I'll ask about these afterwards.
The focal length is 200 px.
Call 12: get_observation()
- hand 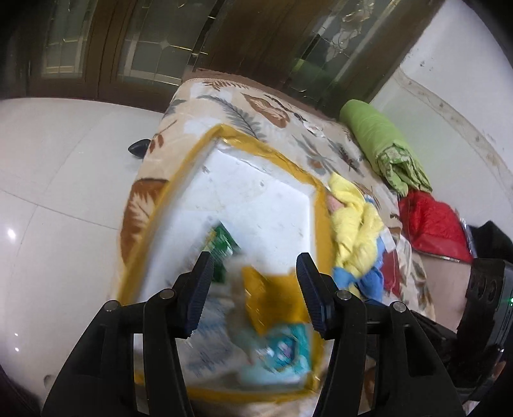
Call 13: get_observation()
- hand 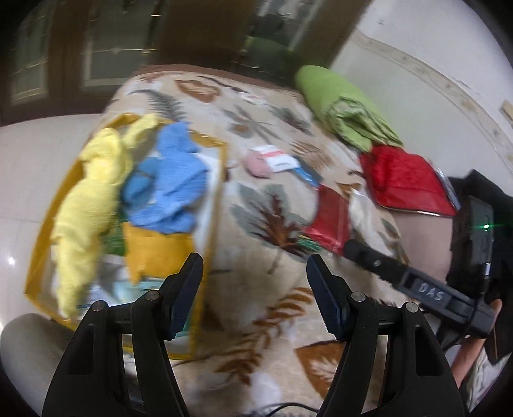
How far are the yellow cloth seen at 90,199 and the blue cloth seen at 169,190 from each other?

8.4 cm

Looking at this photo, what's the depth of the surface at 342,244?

29.3 cm

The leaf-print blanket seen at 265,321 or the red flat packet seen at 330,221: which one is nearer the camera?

the leaf-print blanket

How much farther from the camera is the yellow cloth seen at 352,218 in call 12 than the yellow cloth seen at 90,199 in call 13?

14.3 cm

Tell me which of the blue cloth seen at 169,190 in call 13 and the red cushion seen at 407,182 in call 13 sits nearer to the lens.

the blue cloth

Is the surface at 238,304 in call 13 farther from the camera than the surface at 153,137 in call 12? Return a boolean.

false

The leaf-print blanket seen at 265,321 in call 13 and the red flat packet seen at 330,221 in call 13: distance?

19.3 cm

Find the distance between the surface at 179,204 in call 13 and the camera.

18.1 cm

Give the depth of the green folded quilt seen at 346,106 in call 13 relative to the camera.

46.7 cm

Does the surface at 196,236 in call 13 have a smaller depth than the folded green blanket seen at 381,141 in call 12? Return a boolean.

true

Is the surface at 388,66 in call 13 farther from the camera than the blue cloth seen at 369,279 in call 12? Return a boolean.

true

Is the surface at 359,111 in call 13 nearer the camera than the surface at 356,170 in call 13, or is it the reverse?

the surface at 359,111 in call 13

